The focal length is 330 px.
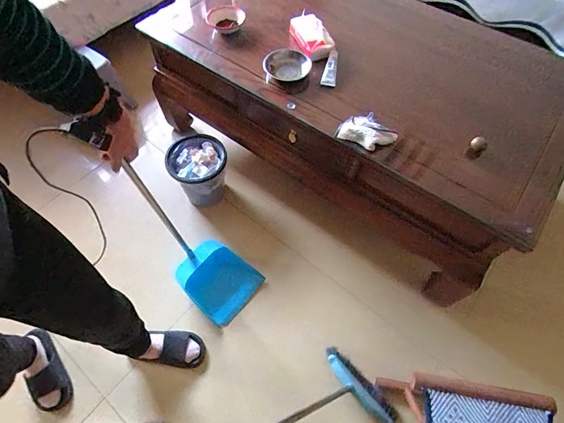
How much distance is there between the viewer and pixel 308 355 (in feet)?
3.851

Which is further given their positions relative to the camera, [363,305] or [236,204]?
[236,204]

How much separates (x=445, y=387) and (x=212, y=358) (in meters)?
0.749

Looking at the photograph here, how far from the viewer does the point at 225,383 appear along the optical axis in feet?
3.759

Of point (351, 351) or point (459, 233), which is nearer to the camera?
point (459, 233)

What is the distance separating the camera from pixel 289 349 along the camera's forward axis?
1188 millimetres

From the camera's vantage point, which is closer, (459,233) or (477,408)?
(477,408)

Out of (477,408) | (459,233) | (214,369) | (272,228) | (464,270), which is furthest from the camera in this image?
(272,228)

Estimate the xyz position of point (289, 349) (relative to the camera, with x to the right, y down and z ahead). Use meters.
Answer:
(0.028, 0.498, 1.187)

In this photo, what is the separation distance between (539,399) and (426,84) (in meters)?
0.951

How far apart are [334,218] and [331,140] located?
0.387m

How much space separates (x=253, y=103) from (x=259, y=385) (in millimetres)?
974

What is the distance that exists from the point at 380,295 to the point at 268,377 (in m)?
0.522

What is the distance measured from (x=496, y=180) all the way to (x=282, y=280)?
80.0 cm

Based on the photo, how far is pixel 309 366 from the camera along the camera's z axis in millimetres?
1156

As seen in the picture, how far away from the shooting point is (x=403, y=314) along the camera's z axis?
49.17 inches

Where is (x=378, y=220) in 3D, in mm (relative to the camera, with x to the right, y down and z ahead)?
(330, 31, 1134)

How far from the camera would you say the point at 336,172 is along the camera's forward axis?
109.8cm

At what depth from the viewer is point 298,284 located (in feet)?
4.326

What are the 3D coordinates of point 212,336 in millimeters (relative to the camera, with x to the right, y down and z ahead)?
(-256, 461, 1201)

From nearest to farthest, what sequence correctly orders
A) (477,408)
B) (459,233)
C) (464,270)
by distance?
(477,408)
(459,233)
(464,270)

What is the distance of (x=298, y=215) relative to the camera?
1.429 meters

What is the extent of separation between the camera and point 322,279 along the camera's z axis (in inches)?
52.38
